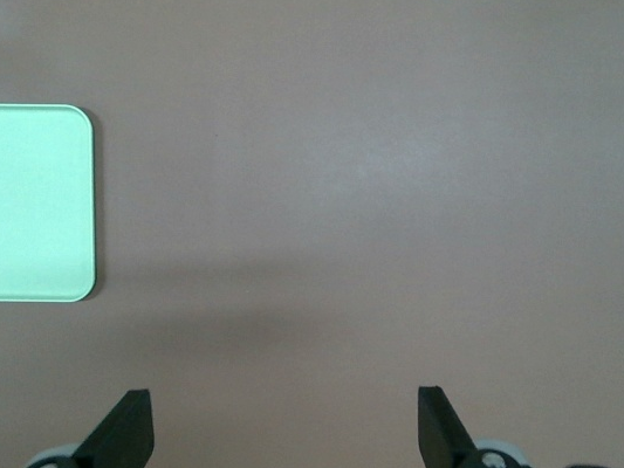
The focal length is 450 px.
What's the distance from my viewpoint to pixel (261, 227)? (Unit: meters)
0.617 m

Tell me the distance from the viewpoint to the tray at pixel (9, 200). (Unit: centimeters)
61.2 cm

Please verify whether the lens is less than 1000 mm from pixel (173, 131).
yes

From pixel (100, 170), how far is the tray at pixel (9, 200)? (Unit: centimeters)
13.0 cm

